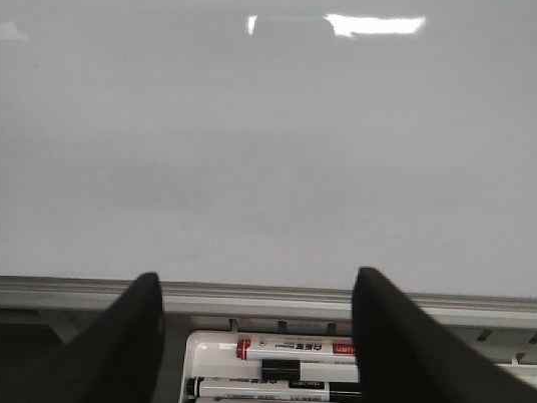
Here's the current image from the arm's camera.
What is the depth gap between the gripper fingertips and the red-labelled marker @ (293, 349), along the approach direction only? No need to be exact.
The red-labelled marker @ (293, 349) is 23 cm ahead.
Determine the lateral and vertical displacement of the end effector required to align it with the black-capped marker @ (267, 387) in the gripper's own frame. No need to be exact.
Move 1 cm to the right and 23 cm down.
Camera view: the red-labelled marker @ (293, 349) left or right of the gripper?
Right, no doubt.
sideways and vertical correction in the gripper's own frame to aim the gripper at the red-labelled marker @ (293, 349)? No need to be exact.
The sideways and vertical offset from the gripper's axis to the red-labelled marker @ (293, 349) is 3 cm to the right and 21 cm down.
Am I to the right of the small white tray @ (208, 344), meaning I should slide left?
Yep.
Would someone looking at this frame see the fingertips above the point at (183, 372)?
Yep.
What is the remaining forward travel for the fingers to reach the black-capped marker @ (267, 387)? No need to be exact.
About 21 cm along the axis.
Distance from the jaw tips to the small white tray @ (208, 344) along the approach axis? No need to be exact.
24 cm along the approach axis.
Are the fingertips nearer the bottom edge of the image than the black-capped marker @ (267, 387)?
Nope.
